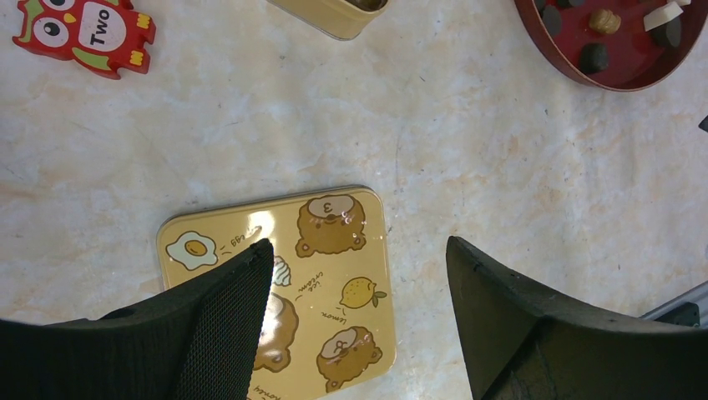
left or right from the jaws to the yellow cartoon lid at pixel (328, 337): left
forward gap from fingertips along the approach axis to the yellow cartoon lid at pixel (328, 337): 31 millimeters
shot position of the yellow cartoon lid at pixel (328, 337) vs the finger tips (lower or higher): lower
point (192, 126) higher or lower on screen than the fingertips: higher
